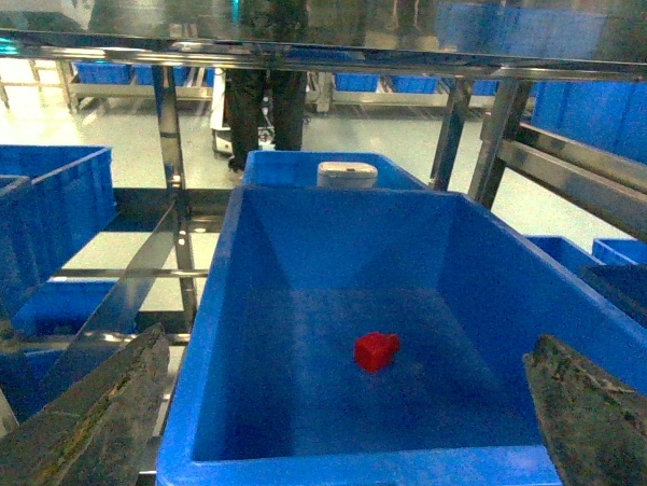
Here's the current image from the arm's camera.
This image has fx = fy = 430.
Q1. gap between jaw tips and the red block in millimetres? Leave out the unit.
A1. 441

